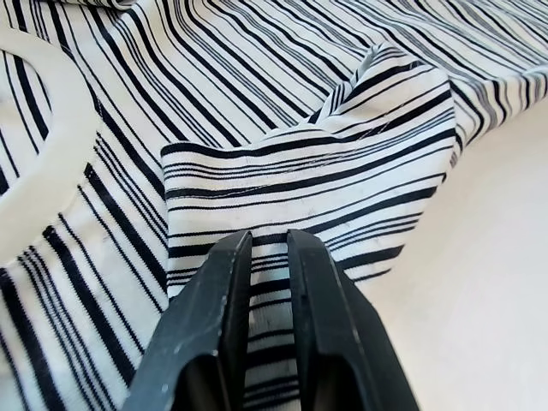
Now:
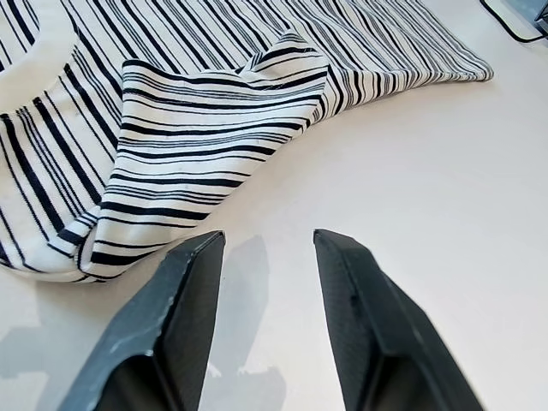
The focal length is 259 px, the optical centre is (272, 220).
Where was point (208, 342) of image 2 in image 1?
on the gripper
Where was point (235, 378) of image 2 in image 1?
out of view
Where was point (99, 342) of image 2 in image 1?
on the gripper
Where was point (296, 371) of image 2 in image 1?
out of view
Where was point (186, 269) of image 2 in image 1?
on the gripper
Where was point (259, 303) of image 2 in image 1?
out of view
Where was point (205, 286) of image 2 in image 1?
on the gripper
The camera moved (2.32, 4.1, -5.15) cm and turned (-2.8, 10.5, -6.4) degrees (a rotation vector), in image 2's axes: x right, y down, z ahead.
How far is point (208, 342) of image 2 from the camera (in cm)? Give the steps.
In image 1: it moves with the camera, so can't triangulate
Estimated depth ≈ 8.5 cm
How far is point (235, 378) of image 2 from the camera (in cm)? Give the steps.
In image 1: out of view, so can't triangulate
Estimated depth ≈ 11.4 cm
